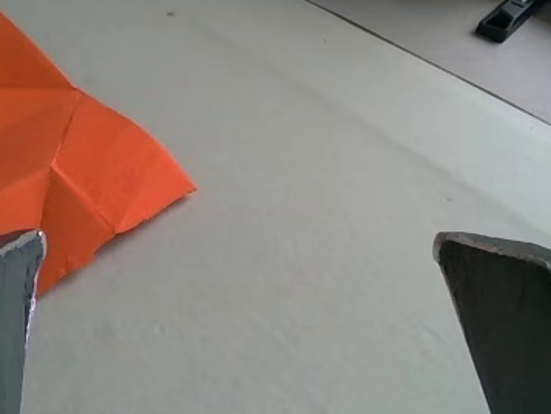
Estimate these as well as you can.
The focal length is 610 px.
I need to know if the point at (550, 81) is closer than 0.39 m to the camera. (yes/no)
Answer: Yes.
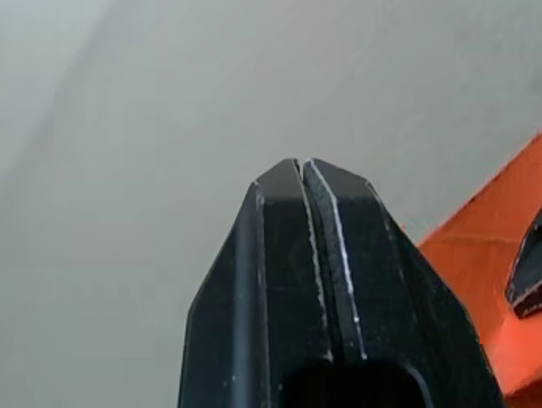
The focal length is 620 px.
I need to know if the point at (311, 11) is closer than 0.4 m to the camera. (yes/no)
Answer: Yes.
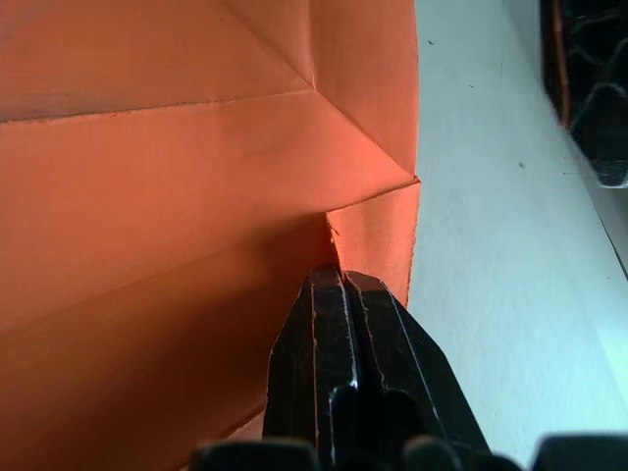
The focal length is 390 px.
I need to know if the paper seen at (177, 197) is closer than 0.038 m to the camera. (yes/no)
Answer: No.
